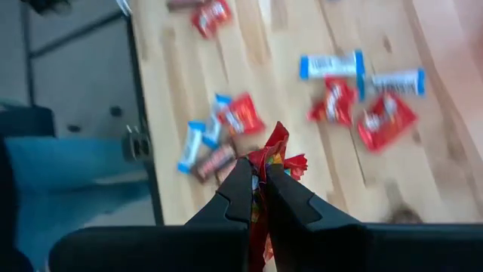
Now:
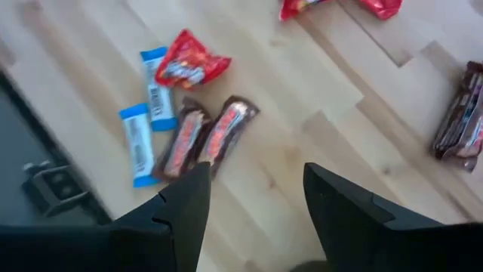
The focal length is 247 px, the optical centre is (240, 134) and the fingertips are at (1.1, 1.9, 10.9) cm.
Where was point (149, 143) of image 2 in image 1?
[196, 148]
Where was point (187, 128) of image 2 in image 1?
[220, 152]
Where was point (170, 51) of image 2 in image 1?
[232, 102]
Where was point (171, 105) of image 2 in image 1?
[218, 134]
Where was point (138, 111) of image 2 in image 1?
[199, 127]
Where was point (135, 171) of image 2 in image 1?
[181, 160]
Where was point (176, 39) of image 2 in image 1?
[239, 96]
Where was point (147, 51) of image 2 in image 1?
[219, 95]
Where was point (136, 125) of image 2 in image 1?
[194, 134]
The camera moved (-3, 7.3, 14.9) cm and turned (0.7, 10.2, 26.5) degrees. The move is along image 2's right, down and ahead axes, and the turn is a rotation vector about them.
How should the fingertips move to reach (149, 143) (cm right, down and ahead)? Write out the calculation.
In image 1: (196, 148)
Lens distortion: small
Without the rotation = (196, 148) rotated by (-0.7, -10.2, -26.5) degrees = (163, 181)
Shift in y = 181 - 143 = 38 px
Pixels from centre = 181 - 134 = 47 px
Depth = (focal length × move down - pixels from centre × move ahead) / shift = (247 × 7.3 - 47 × 14.9) / 38 = (1803.1 - 700.3) / 38 = 1102.8 / 38 = 29.0 cm
Right of the camera = (x - centre x) × depth / focal length = (149 - 240) × 29.0 / 247 = -10.7 cm
Down from the camera = (y - centre y) × depth / focal length = (143 - 134) × 29.0 / 247 = 1.1 cm
Offset = (right, down, depth) - fingertips = (-10.7, 1.1, 29.0) - (1.1, 1.9, 10.9) = (-11.8, -0.8, 18.1) cm
Is that point where the fingertips would close? no
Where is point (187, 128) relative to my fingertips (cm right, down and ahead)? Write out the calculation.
In image 1: (220, 152)
Lens distortion: small
Without the rotation = (220, 152) rotated by (-0.7, -10.2, -26.5) degrees = (187, 173)
Shift in y = 173 - 128 = 45 px
Pixels from centre = 173 - 134 = 39 px
Depth = (focal length × move down - pixels from centre × move ahead) / shift = (247 × 7.3 - 39 × 14.9) / 45 = (1803.1 - 581.1) / 45 = 1222 / 45 = 27.2 cm
Right of the camera = (x - centre x) × depth / focal length = (187 - 240) × 27.2 / 247 = -5.8 cm
Down from the camera = (y - centre y) × depth / focal length = (128 - 134) × 27.2 / 247 = -0.7 cm
Offset = (right, down, depth) - fingertips = (-5.8, -0.7, 27.2) - (1.1, 1.9, 10.9) = (-6.9, -2.6, 16.3) cm
Is that point where the fingertips would close? no
